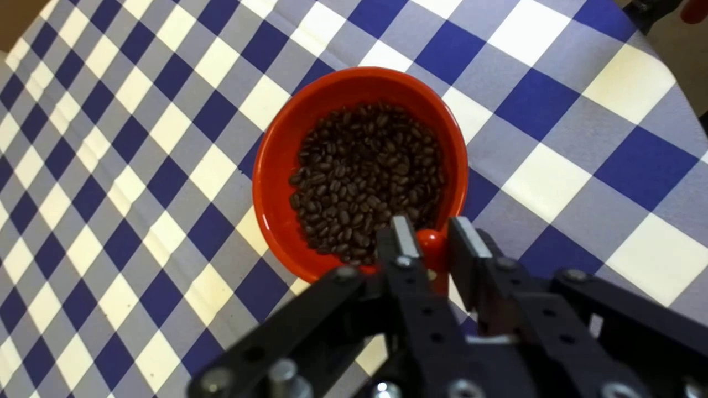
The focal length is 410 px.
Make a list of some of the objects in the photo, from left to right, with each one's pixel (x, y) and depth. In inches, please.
- blue checkered tablecloth: [134, 252], 16.8 in
- red bowl: [276, 161], 13.0 in

